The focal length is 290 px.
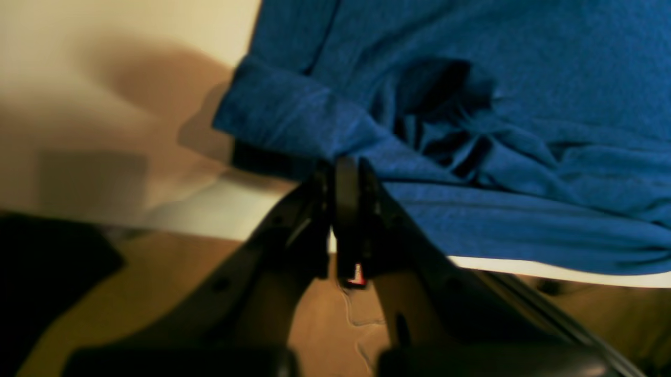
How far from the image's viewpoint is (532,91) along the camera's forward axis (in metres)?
0.175

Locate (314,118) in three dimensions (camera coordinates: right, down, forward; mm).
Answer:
(-12, -33, 127)

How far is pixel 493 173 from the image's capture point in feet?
0.548

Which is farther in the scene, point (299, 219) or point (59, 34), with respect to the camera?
point (59, 34)

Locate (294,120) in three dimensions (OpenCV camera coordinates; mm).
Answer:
(-20, -31, 126)

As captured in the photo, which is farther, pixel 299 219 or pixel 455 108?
pixel 455 108

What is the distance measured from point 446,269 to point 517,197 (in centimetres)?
14.3

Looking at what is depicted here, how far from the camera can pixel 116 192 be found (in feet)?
0.510

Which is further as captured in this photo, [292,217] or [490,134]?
[490,134]

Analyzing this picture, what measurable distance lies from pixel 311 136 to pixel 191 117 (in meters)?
0.075

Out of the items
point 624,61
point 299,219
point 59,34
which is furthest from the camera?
point 624,61

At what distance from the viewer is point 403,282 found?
0.239ft

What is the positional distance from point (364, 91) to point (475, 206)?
0.095 m

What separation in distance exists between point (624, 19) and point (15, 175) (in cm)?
38.2

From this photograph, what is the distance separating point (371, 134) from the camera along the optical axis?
14.0cm

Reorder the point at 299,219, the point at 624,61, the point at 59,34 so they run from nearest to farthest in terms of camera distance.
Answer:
the point at 299,219 → the point at 59,34 → the point at 624,61

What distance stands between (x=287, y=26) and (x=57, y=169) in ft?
0.468

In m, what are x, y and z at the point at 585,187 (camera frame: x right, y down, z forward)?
(0.166, -0.003, 0.191)

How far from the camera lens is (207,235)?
17.1 cm

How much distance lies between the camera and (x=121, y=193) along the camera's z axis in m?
0.156

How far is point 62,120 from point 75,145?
0.54 inches

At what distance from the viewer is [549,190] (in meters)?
0.184

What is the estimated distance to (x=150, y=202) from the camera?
0.160m
